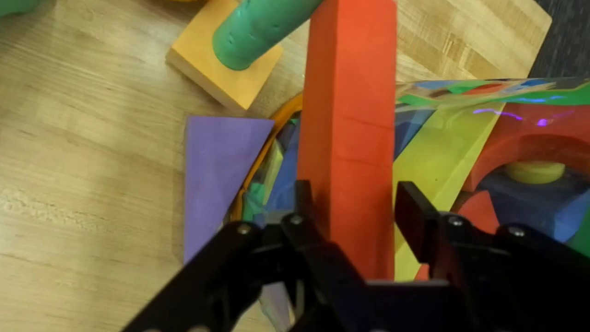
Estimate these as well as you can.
### When you look at this photo, can you tell me which of the two, point (517, 119) or point (261, 131), is positioned farther away from the camera that took it?
point (261, 131)

### Is point (121, 181) more distant from the camera than 0.7 m?
nope

### If I'm looking through this camera, how far away is point (118, 315)? Use metres. Number only.
0.325

### Is the camera more than 0.35 m away from point (49, 48)?
nope

### Give me the depth of point (194, 73). Use metres. Number only.
0.285

